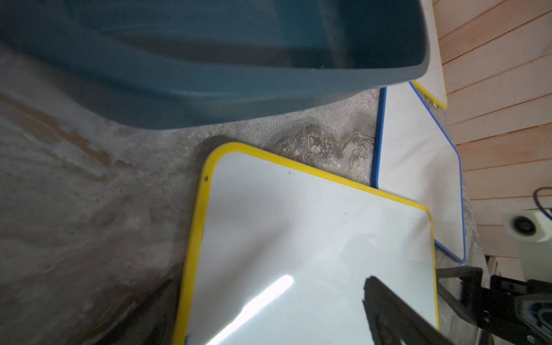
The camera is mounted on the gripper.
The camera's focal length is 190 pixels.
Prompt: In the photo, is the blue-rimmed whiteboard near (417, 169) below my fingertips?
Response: no

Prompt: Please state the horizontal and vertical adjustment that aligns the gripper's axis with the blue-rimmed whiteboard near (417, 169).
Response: 8.2 inches to the right, 1.1 inches down

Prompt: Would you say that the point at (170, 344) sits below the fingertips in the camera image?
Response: yes

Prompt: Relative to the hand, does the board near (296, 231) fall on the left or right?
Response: right

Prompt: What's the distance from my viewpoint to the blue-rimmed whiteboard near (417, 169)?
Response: 10.8 inches

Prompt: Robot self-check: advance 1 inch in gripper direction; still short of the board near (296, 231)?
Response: yes

